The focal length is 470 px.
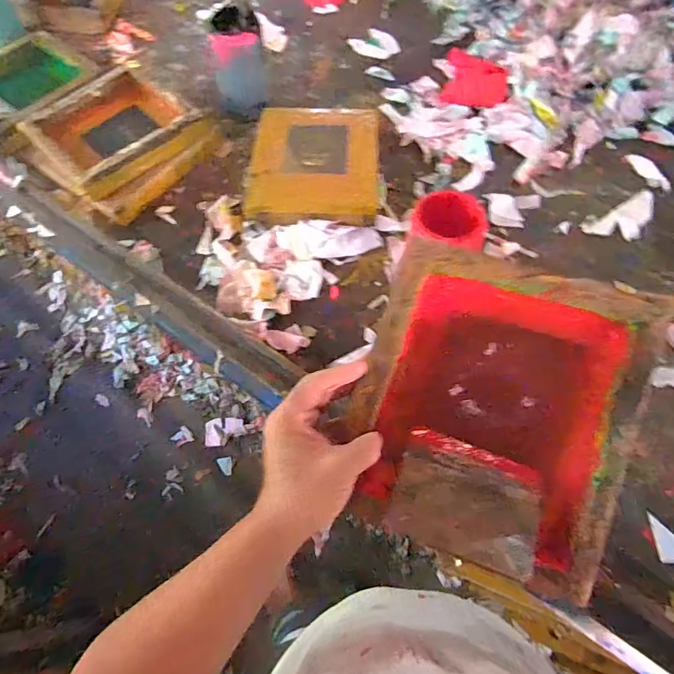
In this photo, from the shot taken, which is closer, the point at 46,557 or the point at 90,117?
the point at 90,117

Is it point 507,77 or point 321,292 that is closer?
point 321,292

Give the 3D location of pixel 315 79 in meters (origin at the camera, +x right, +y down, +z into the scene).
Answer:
(-0.047, -0.561, 1.023)

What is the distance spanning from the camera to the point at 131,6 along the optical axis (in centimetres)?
118.7

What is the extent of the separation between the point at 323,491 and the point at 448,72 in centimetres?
95.1

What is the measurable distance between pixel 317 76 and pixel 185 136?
371 millimetres

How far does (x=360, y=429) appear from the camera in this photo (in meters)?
0.413

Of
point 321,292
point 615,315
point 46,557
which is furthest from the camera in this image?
point 46,557

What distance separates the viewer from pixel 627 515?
594 millimetres

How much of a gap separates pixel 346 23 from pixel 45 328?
162.9cm

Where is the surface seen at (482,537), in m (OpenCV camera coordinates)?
(0.116, 0.161, 0.374)

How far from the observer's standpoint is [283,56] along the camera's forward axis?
3.466 ft

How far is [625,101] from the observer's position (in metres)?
0.878

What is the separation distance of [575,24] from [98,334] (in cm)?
180.5

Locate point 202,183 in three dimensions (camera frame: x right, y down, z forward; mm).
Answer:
(-248, -282, 858)

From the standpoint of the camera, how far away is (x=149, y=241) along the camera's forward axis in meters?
0.821

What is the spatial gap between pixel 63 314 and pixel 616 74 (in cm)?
199.2

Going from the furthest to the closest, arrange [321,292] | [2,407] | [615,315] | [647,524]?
[2,407], [321,292], [647,524], [615,315]

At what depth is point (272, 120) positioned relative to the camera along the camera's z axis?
2.861ft

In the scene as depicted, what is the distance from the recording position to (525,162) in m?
0.862

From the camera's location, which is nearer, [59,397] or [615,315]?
[615,315]

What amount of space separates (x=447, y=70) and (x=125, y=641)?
3.610 feet

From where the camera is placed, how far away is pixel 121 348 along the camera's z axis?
5.987 ft
